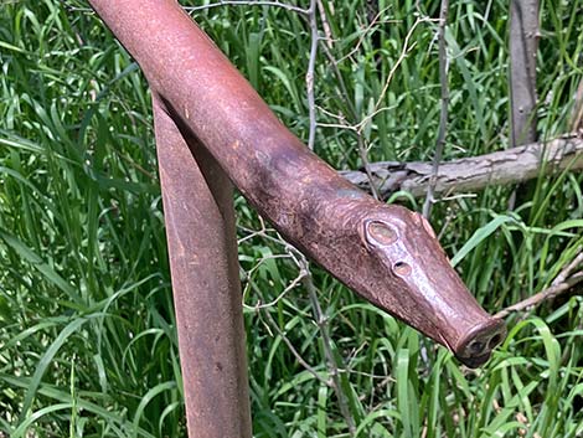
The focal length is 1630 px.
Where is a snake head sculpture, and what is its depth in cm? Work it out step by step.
Pixel: (424, 284)
Edge pixels: (369, 216), (486, 360)
Span in pixels = sqrt((486 - 369)^2 + (360 - 216)^2) = 186 px
Real span: about 13.0 cm
Distance from the camera = focal length * real span / span in pixels = 1630 * 13.0 / 186 = 113.9 cm
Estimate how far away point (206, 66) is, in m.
1.364
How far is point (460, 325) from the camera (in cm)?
111.8
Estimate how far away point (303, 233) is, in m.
1.236
